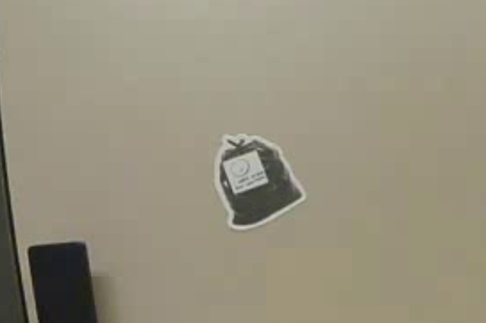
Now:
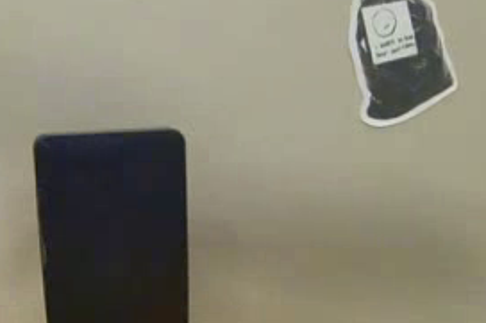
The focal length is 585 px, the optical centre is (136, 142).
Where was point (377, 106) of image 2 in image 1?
[240, 217]
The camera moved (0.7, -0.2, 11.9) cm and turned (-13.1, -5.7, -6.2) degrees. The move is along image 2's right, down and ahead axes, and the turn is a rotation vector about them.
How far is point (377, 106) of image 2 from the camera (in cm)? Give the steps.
Match in image 1: (240, 217)
Lens distortion: too large to triangulate
Depth by eye: about 14.4 cm
